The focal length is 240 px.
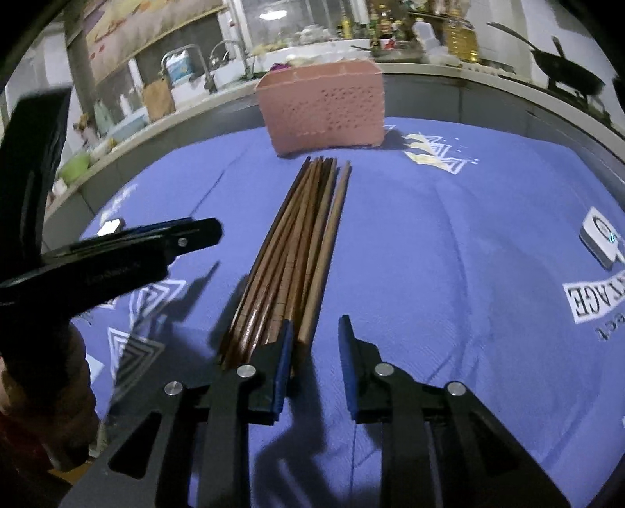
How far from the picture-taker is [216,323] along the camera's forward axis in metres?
0.153

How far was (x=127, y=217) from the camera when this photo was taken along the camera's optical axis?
0.309 metres

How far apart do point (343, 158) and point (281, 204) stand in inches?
4.08

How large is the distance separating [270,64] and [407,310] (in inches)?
53.66

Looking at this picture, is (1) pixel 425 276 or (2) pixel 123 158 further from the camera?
(2) pixel 123 158

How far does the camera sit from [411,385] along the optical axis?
0.215 ft

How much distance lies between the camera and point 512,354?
9.7 cm

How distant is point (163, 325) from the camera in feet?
0.521

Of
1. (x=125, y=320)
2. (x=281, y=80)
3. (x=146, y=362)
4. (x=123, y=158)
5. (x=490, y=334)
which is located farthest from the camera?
(x=123, y=158)

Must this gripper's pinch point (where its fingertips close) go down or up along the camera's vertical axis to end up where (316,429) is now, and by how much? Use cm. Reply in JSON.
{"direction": "down", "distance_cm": 4.5}

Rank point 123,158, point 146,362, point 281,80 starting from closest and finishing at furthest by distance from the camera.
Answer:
1. point 146,362
2. point 281,80
3. point 123,158

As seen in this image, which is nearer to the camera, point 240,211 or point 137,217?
point 240,211

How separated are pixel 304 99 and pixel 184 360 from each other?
0.294 metres

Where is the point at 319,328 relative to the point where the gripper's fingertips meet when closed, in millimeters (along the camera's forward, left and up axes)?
(8, -2, 0)

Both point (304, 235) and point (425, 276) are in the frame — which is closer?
point (425, 276)

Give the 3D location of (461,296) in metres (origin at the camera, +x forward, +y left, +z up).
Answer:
(0.128, -0.091, -0.018)

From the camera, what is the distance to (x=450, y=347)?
111 mm

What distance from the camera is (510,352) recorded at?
9.8 centimetres

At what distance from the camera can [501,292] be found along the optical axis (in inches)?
4.78

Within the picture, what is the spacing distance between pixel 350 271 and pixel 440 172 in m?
0.160

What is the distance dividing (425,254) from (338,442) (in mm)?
130

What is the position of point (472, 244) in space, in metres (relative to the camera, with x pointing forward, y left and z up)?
(0.149, -0.117, 0.016)

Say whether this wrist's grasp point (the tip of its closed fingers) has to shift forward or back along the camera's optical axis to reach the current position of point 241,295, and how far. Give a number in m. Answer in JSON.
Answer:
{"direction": "forward", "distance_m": 0.033}

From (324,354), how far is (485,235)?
15.0cm

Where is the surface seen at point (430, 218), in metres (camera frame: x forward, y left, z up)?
(0.175, -0.093, 0.039)

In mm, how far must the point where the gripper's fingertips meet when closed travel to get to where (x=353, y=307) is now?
28

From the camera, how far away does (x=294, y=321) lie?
0.136 metres
